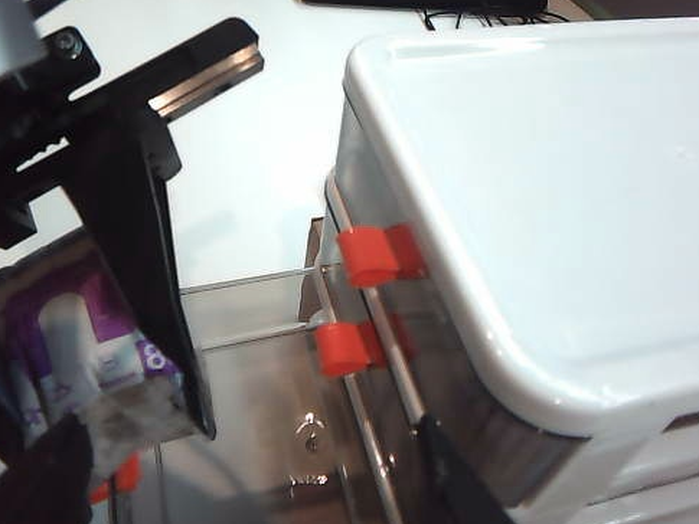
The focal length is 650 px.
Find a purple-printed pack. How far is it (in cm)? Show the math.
Position in the image: (79, 356)
Edge pixels: (25, 259), (129, 455)
Apparent size = √((129 - 25)² + (455 - 259)²) = 222 px
True size ≈ 5.9 cm
Distance from the camera = focal length × true size / apparent size = 650 × 5.9 / 222 = 17.3 cm
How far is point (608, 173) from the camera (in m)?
0.177
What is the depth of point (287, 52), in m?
0.651
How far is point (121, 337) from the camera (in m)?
0.165
